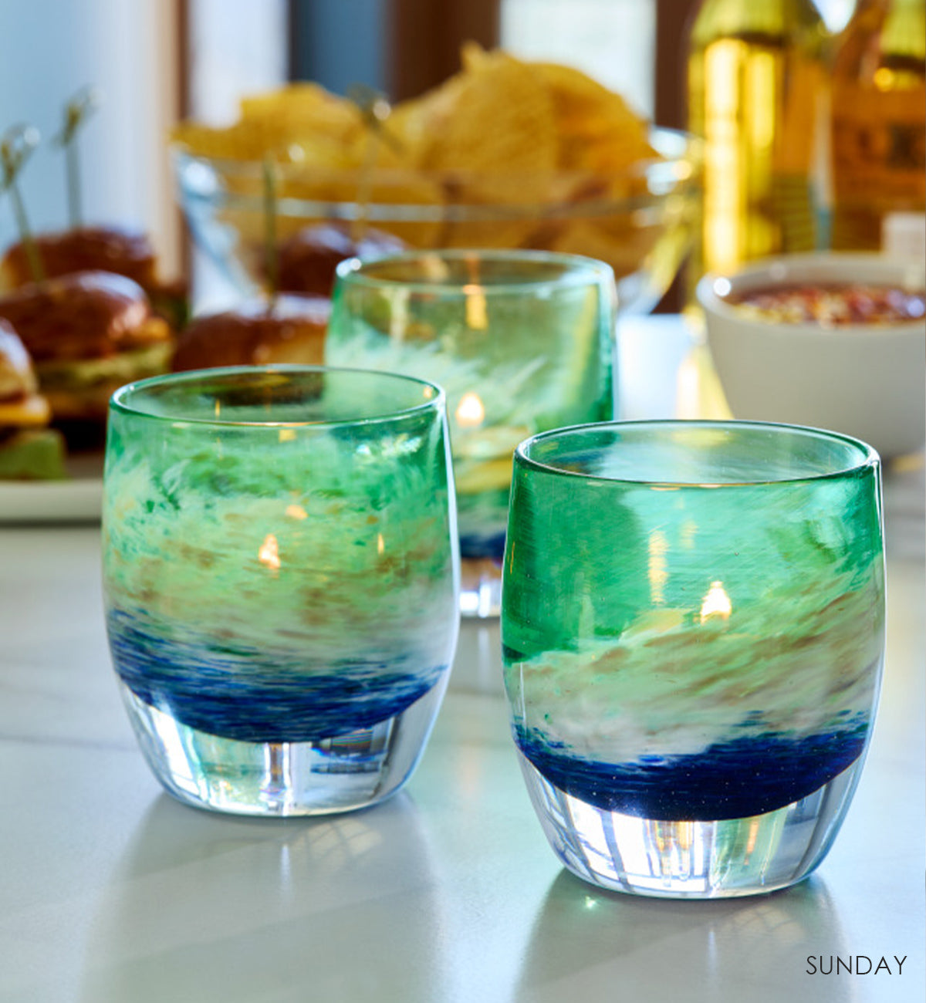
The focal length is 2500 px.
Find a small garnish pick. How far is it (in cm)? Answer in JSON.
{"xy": [377, 133], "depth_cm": 99.1}
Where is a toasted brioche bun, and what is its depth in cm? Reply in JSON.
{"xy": [257, 334], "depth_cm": 92.5}
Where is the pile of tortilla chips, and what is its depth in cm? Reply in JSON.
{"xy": [454, 160], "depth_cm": 111.0}
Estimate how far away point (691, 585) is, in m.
0.583
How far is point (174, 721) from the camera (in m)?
0.633
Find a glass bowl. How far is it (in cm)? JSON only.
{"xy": [458, 214], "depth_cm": 107.5}
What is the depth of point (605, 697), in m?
0.589
